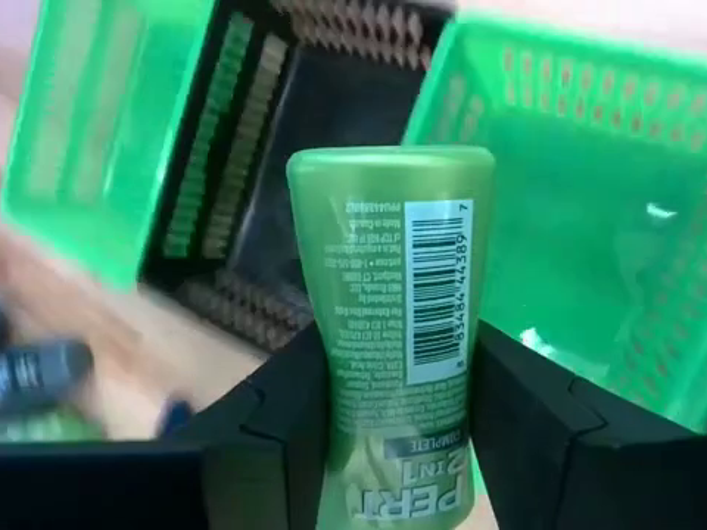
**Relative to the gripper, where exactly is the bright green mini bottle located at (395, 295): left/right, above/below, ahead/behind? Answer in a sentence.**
The three-part move needed to put the fingertips on the bright green mini bottle located at (395, 295) is 0.2 in left, 1.0 in up and 1.1 in back.

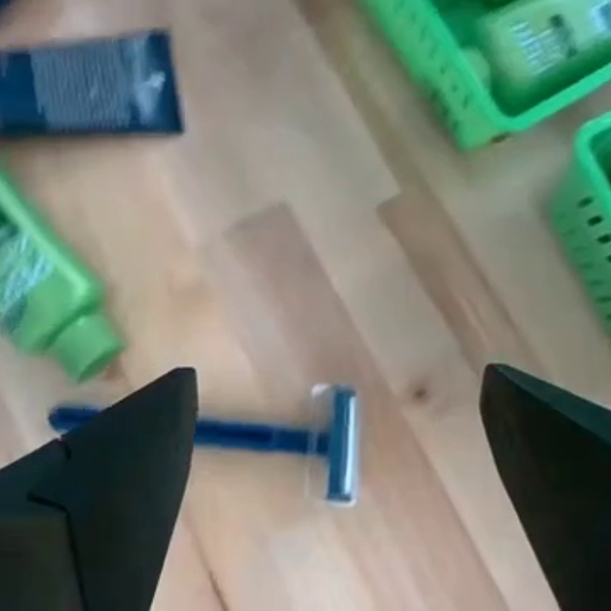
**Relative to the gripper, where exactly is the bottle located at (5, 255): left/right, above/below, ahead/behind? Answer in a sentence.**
The three-part move needed to put the fingertips on the bottle located at (5, 255) is 4.5 in left, 0.1 in up and 3.6 in forward.

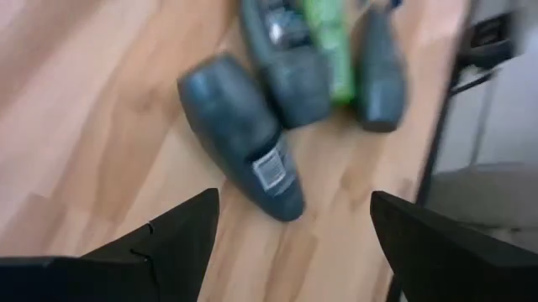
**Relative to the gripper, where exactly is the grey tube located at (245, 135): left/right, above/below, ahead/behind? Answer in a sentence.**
The three-part move needed to put the fingertips on the grey tube located at (245, 135) is 1.0 in left, 0.6 in up and 1.7 in forward.

